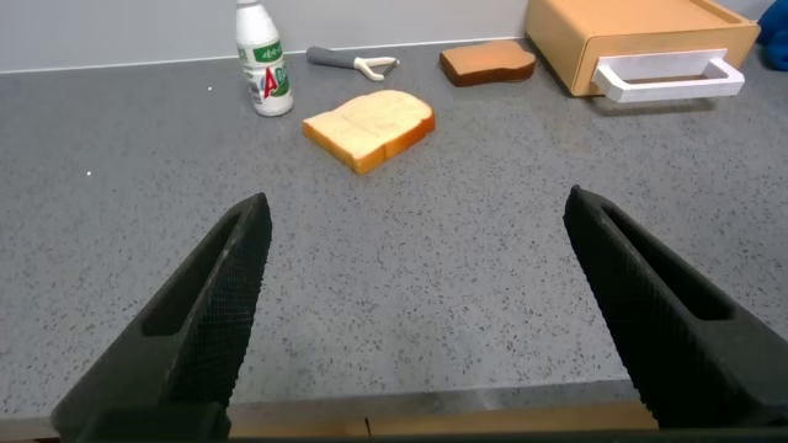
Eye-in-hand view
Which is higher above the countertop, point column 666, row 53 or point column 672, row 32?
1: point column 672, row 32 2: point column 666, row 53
1
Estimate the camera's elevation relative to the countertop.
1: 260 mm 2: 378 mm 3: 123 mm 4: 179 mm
1
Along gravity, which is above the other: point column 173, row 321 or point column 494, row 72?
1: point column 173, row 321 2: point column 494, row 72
1
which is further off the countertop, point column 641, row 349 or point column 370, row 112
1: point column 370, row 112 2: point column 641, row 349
2
